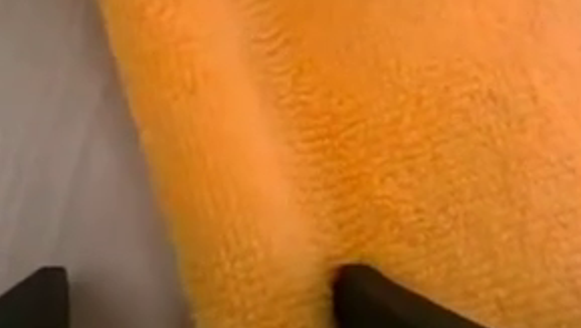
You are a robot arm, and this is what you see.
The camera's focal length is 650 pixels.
distance camera pixel (x=51, y=166)
Roughly is fine. Tell me briefly. Answer: Close to 9 cm.
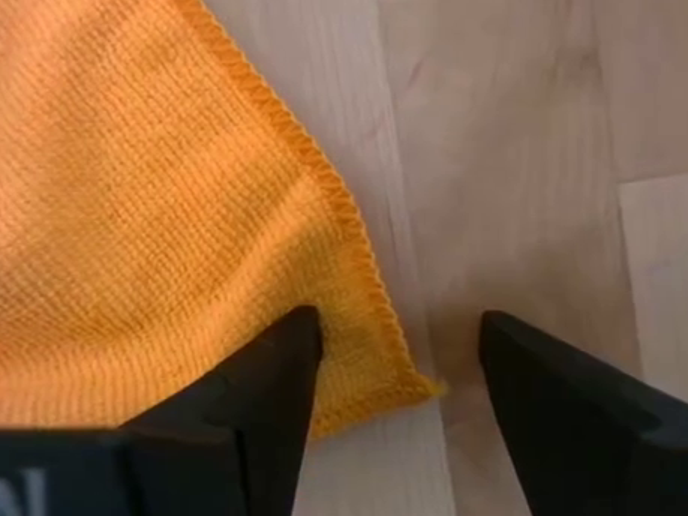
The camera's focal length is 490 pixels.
distance camera pixel (x=212, y=285)
Roughly is fine. Tell me briefly. Answer: Close to 10 cm.
